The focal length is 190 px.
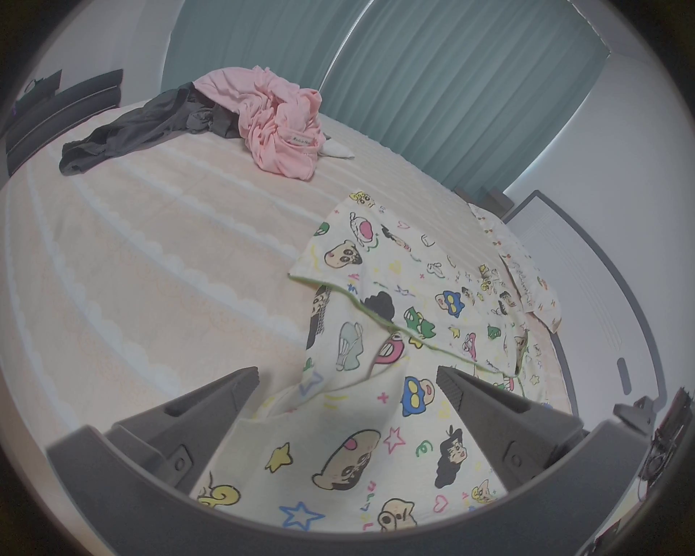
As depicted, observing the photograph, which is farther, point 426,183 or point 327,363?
point 426,183

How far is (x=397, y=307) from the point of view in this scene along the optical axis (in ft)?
0.701

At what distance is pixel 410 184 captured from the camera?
0.622 meters

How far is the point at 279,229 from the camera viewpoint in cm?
20.7

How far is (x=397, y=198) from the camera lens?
449 mm

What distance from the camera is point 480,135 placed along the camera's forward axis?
0.994 metres

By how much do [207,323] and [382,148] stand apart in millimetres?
1095

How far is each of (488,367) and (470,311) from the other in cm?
9.3

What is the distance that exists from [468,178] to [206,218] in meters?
1.789

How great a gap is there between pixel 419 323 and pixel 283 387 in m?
0.167

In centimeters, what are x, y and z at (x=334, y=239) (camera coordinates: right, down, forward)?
(-1.5, -4.8, 23.1)

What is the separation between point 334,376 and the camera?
13.2 centimetres

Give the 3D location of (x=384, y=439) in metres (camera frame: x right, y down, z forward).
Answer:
(0.029, 0.124, 0.115)

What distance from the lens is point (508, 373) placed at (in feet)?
0.778

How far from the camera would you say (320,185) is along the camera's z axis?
0.311 meters

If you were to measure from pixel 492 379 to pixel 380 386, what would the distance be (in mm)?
225

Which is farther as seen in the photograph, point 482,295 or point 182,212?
point 482,295

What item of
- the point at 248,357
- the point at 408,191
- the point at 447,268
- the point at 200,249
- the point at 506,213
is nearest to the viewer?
the point at 248,357

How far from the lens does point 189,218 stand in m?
0.160

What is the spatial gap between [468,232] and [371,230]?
21.88 inches

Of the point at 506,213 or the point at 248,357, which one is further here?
the point at 506,213

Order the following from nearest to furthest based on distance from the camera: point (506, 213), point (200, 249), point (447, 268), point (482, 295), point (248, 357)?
point (248, 357) < point (200, 249) < point (447, 268) < point (482, 295) < point (506, 213)

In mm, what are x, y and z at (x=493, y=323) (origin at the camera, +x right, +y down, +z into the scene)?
(282, 88, 298)
